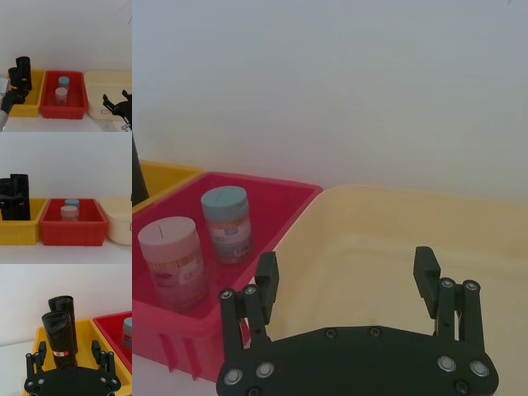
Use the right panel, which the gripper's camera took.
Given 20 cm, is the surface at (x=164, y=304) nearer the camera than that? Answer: no
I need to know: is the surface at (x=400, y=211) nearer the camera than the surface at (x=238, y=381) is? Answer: no
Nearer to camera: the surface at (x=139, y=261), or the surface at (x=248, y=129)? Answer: surface at (x=139, y=261)
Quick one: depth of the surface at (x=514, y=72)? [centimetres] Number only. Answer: 31.3
